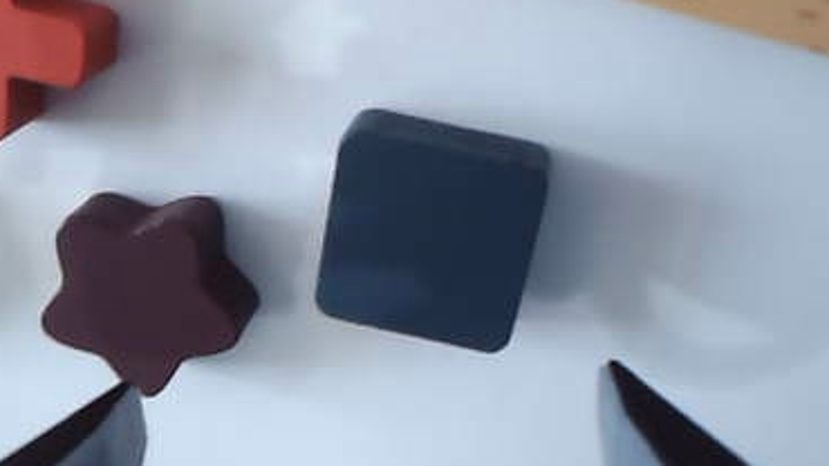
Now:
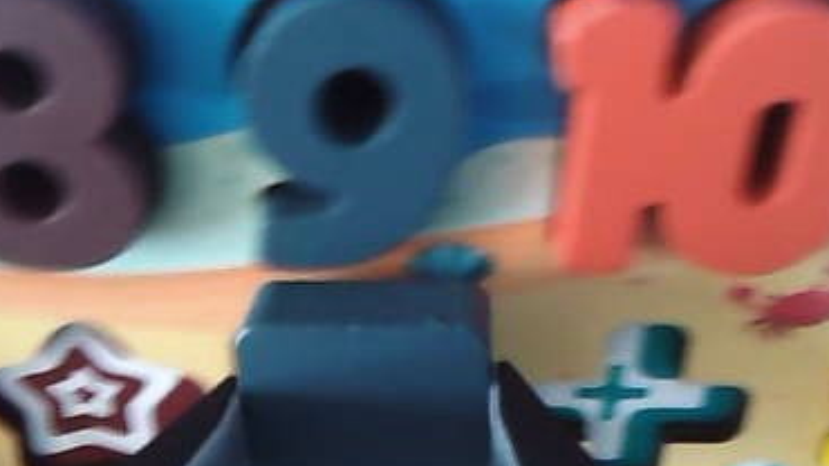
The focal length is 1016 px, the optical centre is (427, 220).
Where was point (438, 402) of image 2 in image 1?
out of view
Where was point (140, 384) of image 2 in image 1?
out of view
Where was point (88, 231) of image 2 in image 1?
out of view
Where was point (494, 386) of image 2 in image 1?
out of view
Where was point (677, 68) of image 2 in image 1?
out of view
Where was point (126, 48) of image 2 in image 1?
out of view
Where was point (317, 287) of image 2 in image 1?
out of view
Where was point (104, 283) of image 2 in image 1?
out of view
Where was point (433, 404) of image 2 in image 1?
out of view
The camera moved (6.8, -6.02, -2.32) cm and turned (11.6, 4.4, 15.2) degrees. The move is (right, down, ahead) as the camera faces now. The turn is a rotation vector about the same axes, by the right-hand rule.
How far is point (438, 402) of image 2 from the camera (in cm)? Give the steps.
Match in image 1: out of view, so can't triangulate
Estimated depth ≈ 12.8 cm
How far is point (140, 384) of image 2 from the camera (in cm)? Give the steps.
Match in image 1: out of view, so can't triangulate
Estimated depth ≈ 15.7 cm
